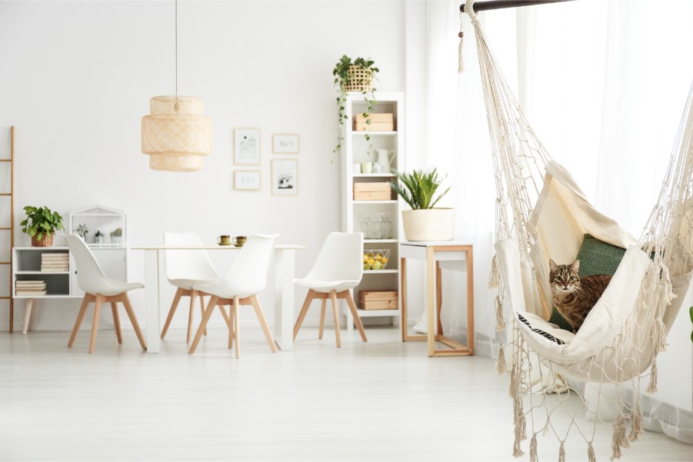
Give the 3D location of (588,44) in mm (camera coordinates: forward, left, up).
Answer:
(3760, -1248, 963)

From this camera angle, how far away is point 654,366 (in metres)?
2.18

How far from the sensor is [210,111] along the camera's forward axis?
253 inches

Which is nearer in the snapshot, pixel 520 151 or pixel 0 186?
pixel 520 151

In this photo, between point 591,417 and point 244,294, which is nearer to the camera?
point 591,417

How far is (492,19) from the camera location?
4957 millimetres

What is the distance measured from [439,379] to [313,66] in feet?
11.3

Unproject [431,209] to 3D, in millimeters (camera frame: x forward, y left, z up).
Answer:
(5293, -614, 156)

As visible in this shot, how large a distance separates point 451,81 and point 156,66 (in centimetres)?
257

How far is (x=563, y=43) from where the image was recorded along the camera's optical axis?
3953 millimetres

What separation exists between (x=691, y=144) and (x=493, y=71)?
778 mm

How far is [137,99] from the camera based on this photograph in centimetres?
638

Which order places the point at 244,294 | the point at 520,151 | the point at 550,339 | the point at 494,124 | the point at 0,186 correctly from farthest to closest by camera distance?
the point at 0,186, the point at 244,294, the point at 520,151, the point at 494,124, the point at 550,339

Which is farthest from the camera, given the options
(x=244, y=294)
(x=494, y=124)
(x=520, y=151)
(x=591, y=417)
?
(x=244, y=294)

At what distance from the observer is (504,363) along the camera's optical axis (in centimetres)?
253

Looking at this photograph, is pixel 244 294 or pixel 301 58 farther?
pixel 301 58

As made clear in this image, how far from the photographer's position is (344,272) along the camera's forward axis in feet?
19.2

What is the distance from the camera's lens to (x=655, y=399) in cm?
318

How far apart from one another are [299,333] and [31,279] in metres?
2.30

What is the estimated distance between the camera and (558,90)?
13.3 feet

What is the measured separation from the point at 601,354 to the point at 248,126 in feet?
15.7

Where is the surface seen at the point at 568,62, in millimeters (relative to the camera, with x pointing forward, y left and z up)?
(3912, -1187, 903)

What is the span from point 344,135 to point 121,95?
198 cm
